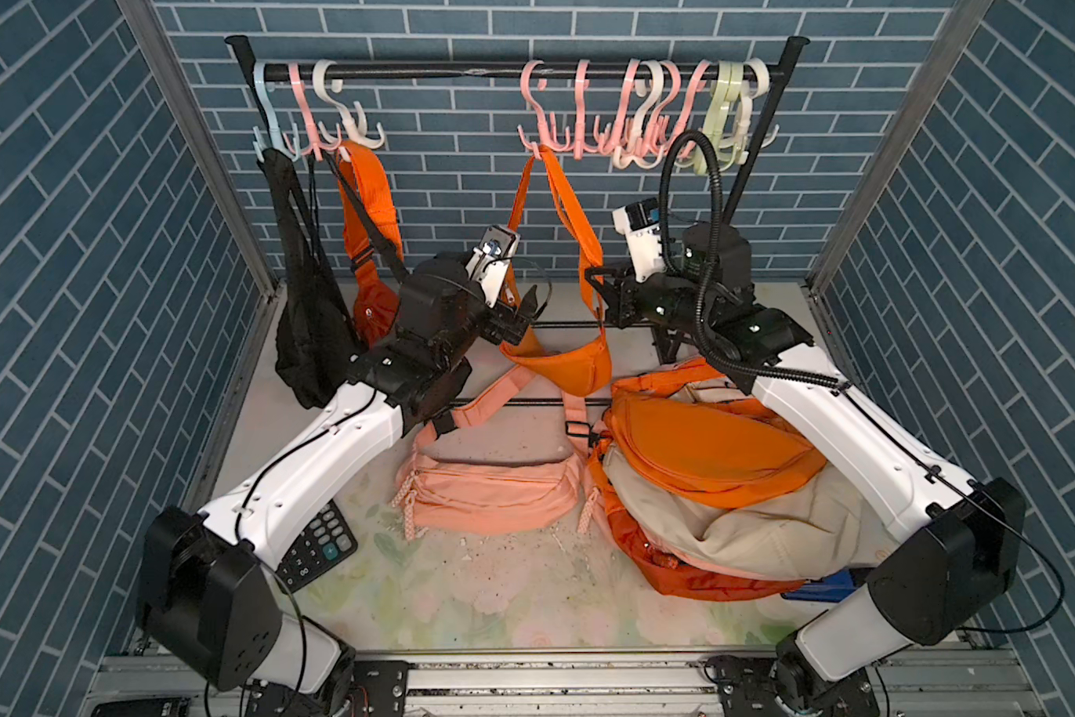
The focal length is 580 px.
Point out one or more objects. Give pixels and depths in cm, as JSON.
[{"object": "white hook", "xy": [628, 161], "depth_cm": 73.4}, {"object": "white hook", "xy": [349, 130], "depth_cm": 72.6}, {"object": "black bag", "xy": [317, 338], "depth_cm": 83.4}, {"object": "white hook right end", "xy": [756, 76], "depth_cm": 65.6}]
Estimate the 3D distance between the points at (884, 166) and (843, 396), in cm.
72.1
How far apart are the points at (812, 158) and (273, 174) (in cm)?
91.0
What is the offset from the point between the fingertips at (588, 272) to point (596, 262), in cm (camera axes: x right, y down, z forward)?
0.9, -1.1, -2.1
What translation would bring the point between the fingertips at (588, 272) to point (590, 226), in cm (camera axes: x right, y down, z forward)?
0.0, -5.6, -2.9
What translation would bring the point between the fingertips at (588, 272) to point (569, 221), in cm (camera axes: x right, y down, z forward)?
-2.8, -6.0, -4.0
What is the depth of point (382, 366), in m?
0.574
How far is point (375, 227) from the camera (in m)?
0.771
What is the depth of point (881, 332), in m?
1.065
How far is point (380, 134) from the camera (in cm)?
73.1
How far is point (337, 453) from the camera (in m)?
0.497
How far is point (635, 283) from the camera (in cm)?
68.0
